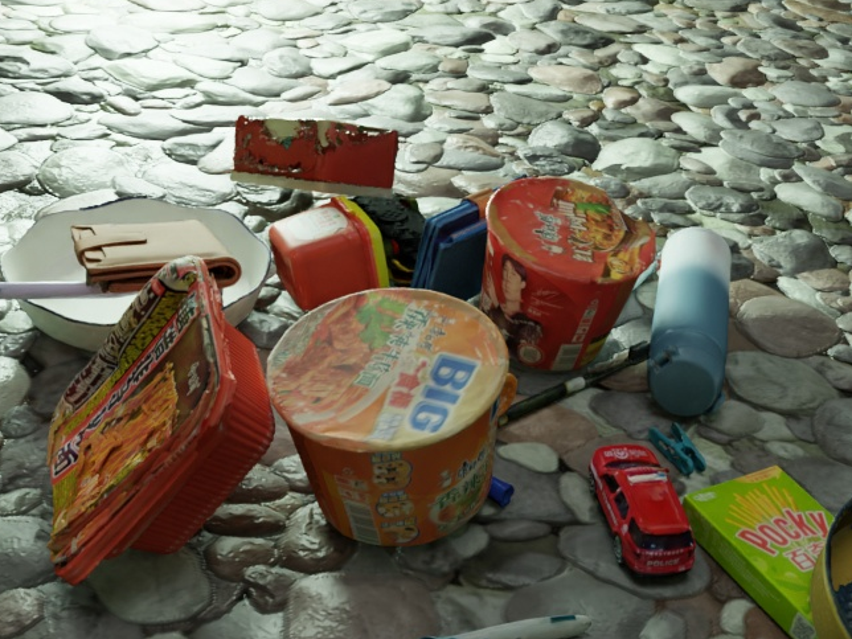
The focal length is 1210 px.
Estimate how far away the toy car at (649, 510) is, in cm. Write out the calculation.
Opposite edges: (616, 443), (666, 577)
True size ≈ 9.7 cm
Size in pixels = √((666 - 616)² + (577 - 443)²) = 143 px
Distance from the camera = focal length · true size / size in pixels = 1210 · 9.7 / 143 = 82.1 cm
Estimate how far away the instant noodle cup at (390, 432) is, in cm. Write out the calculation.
Opposite edges: (390, 288), (390, 546)
True size ≈ 16.8 cm
Size in pixels = 546 - 288 = 258 px
Distance from the camera = focal length · true size / size in pixels = 1210 · 16.8 / 258 = 78.8 cm
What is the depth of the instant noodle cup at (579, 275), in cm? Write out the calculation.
Opposite edges: (558, 177), (558, 372)
True size ≈ 15.7 cm
Size in pixels = 372 - 177 = 195 px
Distance from the camera = focal length · true size / size in pixels = 1210 · 15.7 / 195 = 97.4 cm
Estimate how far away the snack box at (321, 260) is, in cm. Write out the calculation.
Opposite edges: (276, 267), (381, 236)
True size ≈ 9.2 cm
Size in pixels = √((381 - 276)² + (267 - 236)²) = 109 px
Distance from the camera = focal length · true size / size in pixels = 1210 · 9.2 / 109 = 102.1 cm
